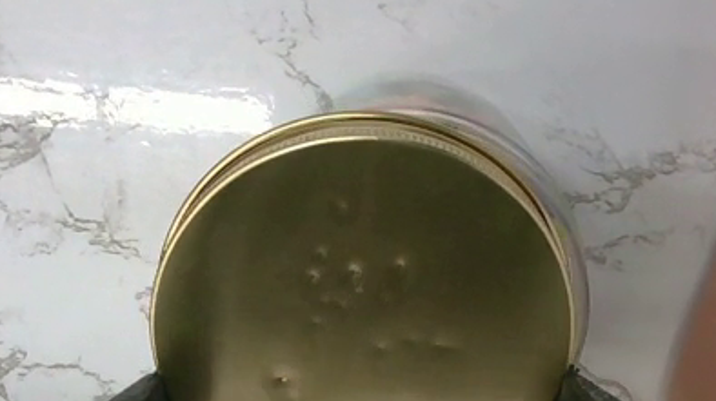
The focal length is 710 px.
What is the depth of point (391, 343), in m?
0.13
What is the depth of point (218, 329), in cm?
13.4
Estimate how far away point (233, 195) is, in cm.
12.2
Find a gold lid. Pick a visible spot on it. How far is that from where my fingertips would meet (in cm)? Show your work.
Where the fingertips would meet: pixel (365, 395), depth ≈ 14.9 cm
Gold lid: pixel (364, 303), depth ≈ 13.1 cm
Ahead = object depth - fingertip depth = 13.1 - 14.9 = -1.8 cm
Right of the fingertips ≈ 0.0 cm
Down from the fingertips ≈ -1.9 cm
Total distance = √(ahead² + right² + down²) = √((-1.8)² + 0.0² + (-1.9)²) = 2.6 cm
